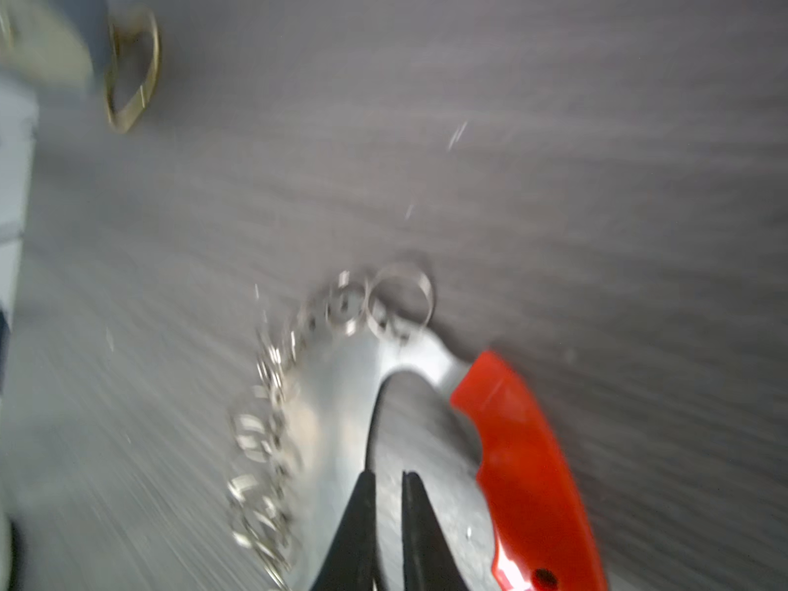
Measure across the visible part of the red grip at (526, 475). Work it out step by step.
Physical size ≈ 2.5 cm
Opposite edges: (481, 489), (568, 464)
Apparent size = sqrt((568 - 481)^2 + (489 - 464)^2) = 91 px
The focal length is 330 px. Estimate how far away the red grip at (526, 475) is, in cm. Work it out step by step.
Distance from the camera = focal length * physical size / apparent size = 330 * 2.5 / 91 = 9.1 cm
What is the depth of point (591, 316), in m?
0.094
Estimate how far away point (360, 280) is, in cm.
13.3
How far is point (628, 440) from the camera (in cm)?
8.8
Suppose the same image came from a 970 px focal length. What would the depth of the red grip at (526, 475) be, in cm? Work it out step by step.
Distance from the camera = focal length * physical size / apparent size = 970 * 2.5 / 91 = 26.6 cm
